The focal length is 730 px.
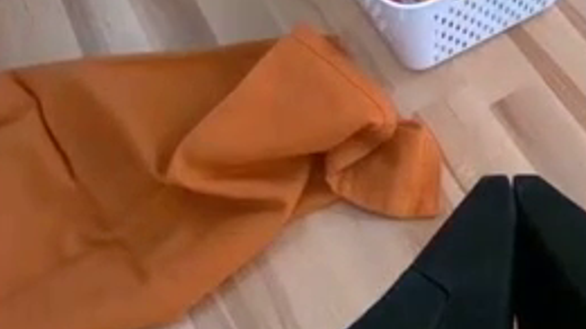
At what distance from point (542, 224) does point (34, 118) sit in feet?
1.566

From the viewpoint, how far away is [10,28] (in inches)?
22.99

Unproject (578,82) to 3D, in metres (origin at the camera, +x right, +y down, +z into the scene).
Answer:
(0.190, -0.054, 0.464)

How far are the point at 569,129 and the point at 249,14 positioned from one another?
24.5 centimetres

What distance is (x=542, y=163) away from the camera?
44.6 cm

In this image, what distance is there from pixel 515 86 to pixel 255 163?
0.580 ft

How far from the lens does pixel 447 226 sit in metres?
0.086

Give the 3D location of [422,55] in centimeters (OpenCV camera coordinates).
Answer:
(8.6, -7.2, 47.4)

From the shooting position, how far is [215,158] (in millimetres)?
436

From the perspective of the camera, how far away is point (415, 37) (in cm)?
45.3

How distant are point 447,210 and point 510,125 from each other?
7.2cm

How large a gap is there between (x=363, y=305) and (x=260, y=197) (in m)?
0.087

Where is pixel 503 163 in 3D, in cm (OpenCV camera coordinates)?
(13.3, 0.0, 45.2)

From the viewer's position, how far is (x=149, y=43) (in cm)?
55.2

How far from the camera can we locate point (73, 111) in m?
0.503

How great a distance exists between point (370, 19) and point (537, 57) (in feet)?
0.404

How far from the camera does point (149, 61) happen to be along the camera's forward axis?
0.510m

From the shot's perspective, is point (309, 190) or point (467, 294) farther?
point (309, 190)

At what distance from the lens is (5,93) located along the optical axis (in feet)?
1.731

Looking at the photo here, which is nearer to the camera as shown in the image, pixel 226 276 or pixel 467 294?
pixel 467 294
